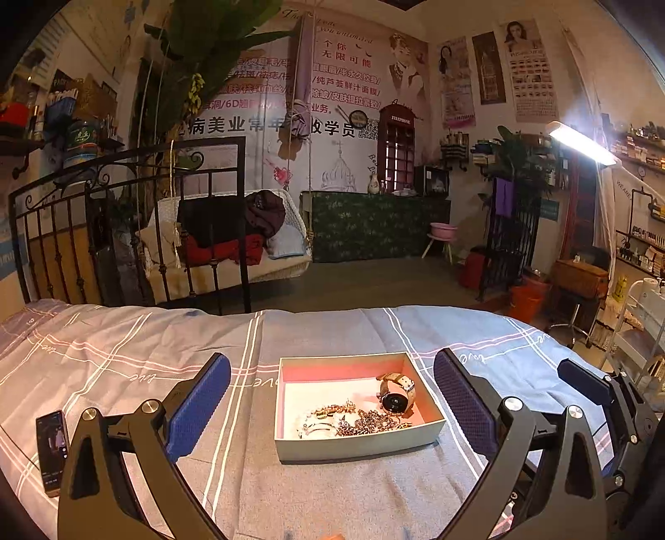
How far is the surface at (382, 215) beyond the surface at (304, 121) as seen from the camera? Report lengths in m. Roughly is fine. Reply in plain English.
The surface at (382, 215) is farther from the camera than the surface at (304, 121) by 0.6m.

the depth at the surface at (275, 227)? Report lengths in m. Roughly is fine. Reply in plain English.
Relative to the camera, the surface at (275, 227) sits at a depth of 1.7m.

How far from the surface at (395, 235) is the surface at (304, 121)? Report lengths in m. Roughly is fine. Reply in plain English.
Measured point to point, the surface at (304, 121) and the surface at (395, 235) are 1.6m apart.

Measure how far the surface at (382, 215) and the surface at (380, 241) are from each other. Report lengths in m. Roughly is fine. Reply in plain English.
As the crow flies, the surface at (382, 215) to the surface at (380, 241) is 0.3m.

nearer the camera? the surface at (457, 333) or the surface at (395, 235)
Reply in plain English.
Comparing the surface at (457, 333) and the surface at (395, 235), the smaller distance from the camera belongs to the surface at (457, 333).

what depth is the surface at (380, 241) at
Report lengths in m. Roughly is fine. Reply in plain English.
The depth of the surface at (380, 241) is 2.8m.

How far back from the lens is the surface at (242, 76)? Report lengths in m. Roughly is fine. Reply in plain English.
From the lens, the surface at (242, 76) is about 2.0m away.

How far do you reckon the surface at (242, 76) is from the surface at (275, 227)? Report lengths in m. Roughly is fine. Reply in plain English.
Going straight from the surface at (242, 76) to the surface at (275, 227) covers 1.9m.

